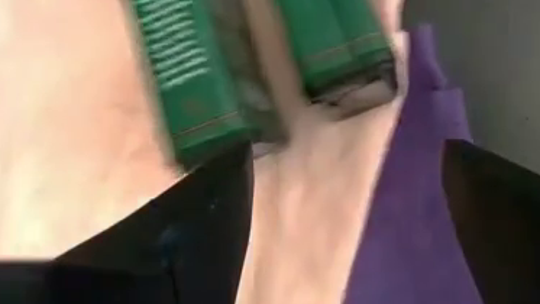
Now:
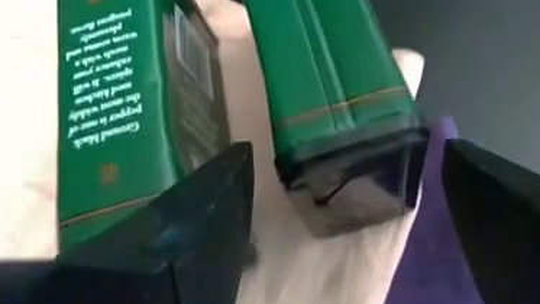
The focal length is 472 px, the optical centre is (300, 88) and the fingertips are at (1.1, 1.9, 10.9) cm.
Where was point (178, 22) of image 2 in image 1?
out of view
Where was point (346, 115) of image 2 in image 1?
[346, 53]
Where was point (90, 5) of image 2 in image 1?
out of view
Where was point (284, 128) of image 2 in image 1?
[304, 64]
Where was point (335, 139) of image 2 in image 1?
[339, 69]
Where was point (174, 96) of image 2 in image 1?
[224, 42]
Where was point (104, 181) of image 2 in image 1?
[191, 110]
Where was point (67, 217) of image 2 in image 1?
[173, 133]
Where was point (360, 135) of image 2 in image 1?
[356, 65]
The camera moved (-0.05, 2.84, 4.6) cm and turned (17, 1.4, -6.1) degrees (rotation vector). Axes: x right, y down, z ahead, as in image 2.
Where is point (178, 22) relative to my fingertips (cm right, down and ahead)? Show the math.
In image 1: out of view, so can't triangulate
Depth by eye ≈ 13.8 cm
Right of the camera = (x - centre x) * depth / focal length = (178 - 300) * 13.8 / 472 = -3.6 cm
Down from the camera = (y - centre y) * depth / focal length = (22 - 88) * 13.8 / 472 = -1.9 cm
Offset = (right, down, depth) - fingertips = (-3.6, -1.9, 13.8) - (1.1, 1.9, 10.9) = (-4.7, -3.8, 2.9) cm
Between the fingers? no
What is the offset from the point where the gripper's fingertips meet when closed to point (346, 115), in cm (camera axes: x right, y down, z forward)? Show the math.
In image 1: (346, 53)
Lens distortion: small
With the camera's turn undone = (346, 53) rotated by (-17, -1.4, 6.1) degrees = (331, 199)
Shift in y = 199 - 115 = 84 px
Pixels from centre = 199 - 88 = 111 px
Depth = (focal length * move down - pixels from centre * move ahead) / shift = (472 * 2.84 - 111 * 4.6) / 84 = (1340.48 - 510.6) / 84 = 829.88 / 84 = 9.9 cm
Right of the camera = (x - centre x) * depth / focal length = (346 - 300) * 9.9 / 472 = 1.0 cm
Down from the camera = (y - centre y) * depth / focal length = (115 - 88) * 9.9 / 472 = 0.6 cm
Offset = (right, down, depth) - fingertips = (1.0, 0.6, 9.9) - (1.1, 1.9, 10.9) = (-0.1, -1.3, -1.0) cm
Between the fingers? maybe
